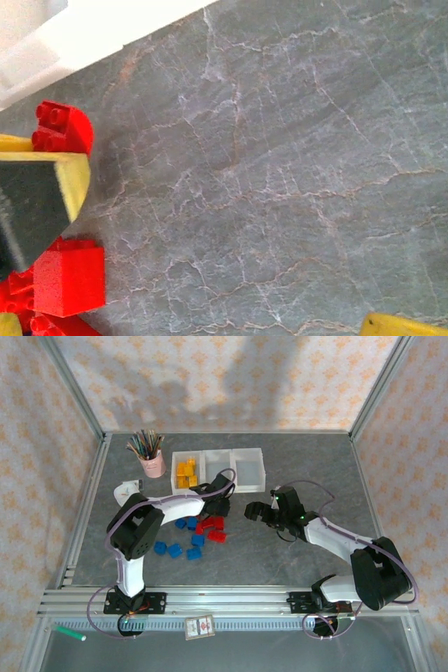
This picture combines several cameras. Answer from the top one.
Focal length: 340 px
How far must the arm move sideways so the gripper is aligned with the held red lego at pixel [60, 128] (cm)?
Looks like 7.3 cm left.

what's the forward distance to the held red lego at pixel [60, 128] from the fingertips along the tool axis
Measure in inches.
4.8 in along the approach axis.

